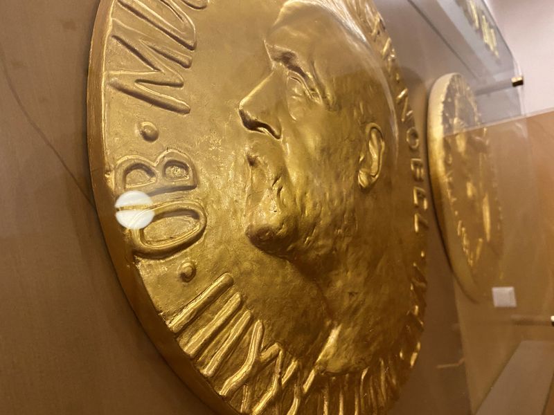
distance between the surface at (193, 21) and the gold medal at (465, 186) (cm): 100
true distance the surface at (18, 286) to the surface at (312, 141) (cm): 55
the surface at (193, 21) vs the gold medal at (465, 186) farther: gold medal at (465, 186)
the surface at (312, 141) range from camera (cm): 135
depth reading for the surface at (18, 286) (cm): 110
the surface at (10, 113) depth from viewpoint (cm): 112
